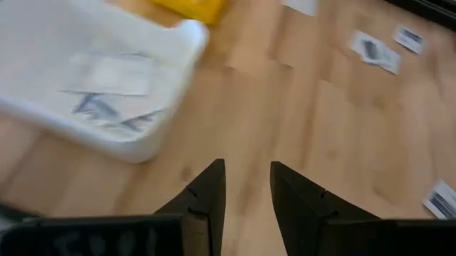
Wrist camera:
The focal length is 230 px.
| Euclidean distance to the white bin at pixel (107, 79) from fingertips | 21.4 cm |
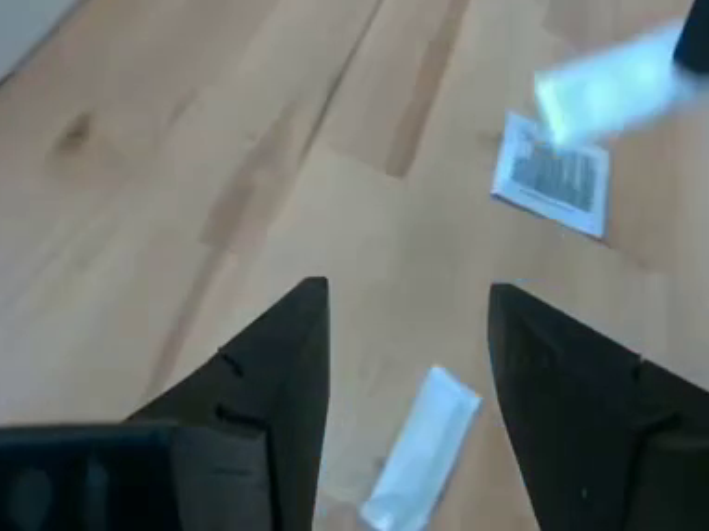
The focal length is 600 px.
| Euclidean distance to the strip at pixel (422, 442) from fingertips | 12.2 cm |
